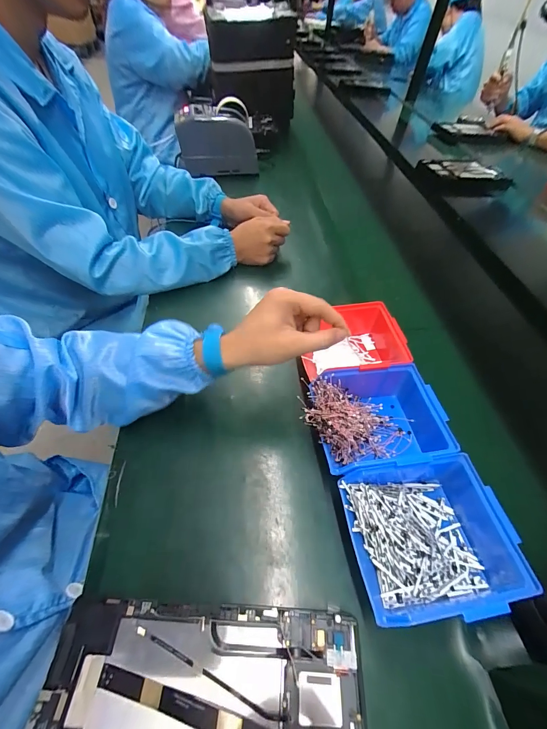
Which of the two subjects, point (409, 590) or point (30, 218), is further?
point (30, 218)

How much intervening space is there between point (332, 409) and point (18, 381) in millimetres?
325

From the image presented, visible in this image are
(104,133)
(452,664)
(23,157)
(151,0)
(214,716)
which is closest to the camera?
(214,716)

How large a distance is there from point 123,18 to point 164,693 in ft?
6.377

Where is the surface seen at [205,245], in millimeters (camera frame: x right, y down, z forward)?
(-118, -207, 536)

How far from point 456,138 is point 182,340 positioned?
4.775ft

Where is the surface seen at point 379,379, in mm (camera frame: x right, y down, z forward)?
(138, 19, 400)

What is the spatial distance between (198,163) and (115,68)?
91.1 centimetres

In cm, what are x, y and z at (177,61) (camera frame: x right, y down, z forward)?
(-38.8, -122.4, 124.5)

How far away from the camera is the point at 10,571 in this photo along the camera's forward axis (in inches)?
11.58

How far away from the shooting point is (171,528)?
1.070 ft

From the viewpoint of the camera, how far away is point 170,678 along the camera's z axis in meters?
0.237

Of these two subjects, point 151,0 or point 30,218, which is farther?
point 151,0

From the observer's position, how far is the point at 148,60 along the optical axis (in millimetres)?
1269

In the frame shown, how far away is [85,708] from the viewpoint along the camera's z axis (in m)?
0.226

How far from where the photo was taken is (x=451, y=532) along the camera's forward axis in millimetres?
329

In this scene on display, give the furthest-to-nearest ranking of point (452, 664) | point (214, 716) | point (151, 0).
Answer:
1. point (151, 0)
2. point (452, 664)
3. point (214, 716)

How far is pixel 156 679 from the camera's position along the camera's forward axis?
237 millimetres

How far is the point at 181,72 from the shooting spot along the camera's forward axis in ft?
4.182

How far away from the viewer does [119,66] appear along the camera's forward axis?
127.8cm

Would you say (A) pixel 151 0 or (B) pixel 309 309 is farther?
(A) pixel 151 0

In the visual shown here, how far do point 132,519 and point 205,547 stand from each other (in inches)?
3.35

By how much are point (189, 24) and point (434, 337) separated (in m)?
2.013
